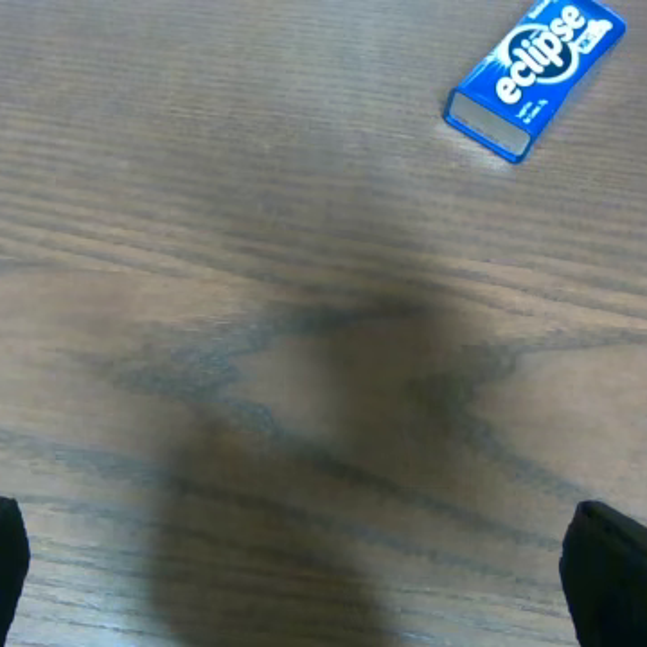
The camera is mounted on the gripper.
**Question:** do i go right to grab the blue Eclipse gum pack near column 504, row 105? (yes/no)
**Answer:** yes

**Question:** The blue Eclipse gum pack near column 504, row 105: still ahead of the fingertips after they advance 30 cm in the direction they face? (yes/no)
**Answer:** no

